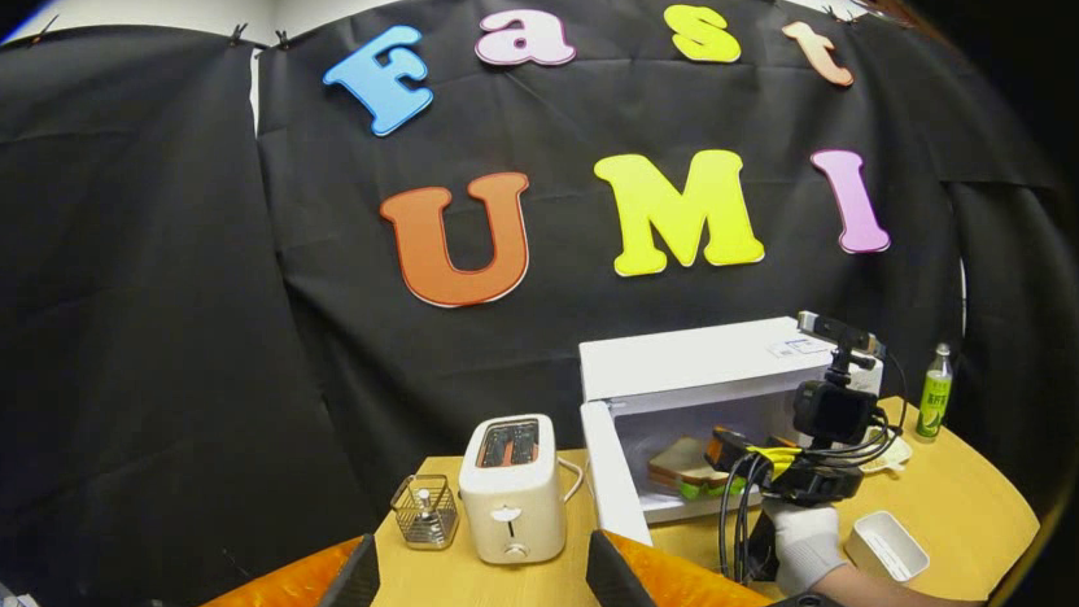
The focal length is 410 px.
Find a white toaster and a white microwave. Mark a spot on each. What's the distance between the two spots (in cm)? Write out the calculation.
White toaster: pixel (514, 489), depth ~ 44.7 cm
White microwave: pixel (702, 370), depth ~ 45.9 cm
Offset across the image ~ 27.7 cm
Depth offset = 45.9 - 44.7 = 1.2 cm
Straight-line distance = sqrt(offset across the image**2 + depth offset**2) = sqrt(27.7**2 + 1.2**2) = 27.7 cm
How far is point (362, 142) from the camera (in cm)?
75.4
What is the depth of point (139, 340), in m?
0.514
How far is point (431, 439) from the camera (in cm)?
90.4
